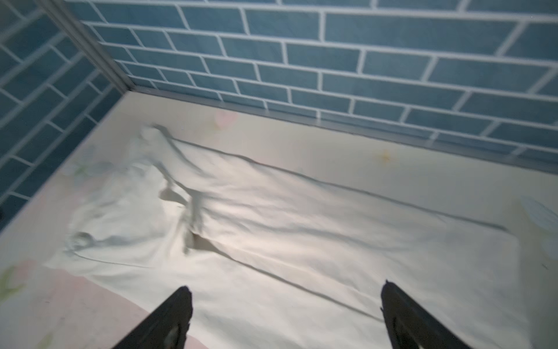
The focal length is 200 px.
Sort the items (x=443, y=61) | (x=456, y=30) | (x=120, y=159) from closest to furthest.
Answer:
(x=456, y=30), (x=443, y=61), (x=120, y=159)

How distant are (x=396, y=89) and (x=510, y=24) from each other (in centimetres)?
12.4

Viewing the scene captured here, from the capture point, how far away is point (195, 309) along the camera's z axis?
276 millimetres

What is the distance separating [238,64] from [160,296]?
1.306ft

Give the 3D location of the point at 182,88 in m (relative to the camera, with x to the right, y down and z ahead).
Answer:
(-0.262, -0.225, 0.509)

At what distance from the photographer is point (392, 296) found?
8.3cm

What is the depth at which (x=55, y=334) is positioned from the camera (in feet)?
0.934

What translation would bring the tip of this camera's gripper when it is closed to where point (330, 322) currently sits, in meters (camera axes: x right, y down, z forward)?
(0.060, 0.116, 0.155)

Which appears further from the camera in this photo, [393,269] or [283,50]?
[283,50]

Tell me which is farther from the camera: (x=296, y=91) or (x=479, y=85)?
(x=296, y=91)

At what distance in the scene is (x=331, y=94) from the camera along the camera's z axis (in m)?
0.369

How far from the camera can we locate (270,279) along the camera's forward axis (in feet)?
0.915

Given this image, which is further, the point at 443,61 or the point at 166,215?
the point at 166,215

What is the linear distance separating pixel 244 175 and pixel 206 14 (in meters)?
0.259

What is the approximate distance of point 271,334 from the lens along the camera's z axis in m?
0.251

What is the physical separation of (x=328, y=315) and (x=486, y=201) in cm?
28.4

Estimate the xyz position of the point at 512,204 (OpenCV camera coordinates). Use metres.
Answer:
(0.337, 0.030, 0.288)

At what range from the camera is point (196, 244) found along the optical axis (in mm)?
320

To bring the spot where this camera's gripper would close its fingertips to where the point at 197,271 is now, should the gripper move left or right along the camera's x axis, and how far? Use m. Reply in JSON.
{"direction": "left", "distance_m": 0.130}

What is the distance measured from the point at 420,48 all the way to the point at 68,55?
708 millimetres

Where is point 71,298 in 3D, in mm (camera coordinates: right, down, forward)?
(-330, 170, 304)

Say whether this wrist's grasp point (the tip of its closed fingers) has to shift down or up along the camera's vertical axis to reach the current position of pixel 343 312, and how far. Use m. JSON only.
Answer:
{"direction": "down", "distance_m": 0.106}

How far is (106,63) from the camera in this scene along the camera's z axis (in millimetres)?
504

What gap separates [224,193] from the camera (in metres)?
0.353

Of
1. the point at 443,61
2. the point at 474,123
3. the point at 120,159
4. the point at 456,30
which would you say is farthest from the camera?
the point at 120,159

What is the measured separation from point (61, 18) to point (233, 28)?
40.6cm

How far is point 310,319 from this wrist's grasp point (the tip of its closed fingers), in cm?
20.0
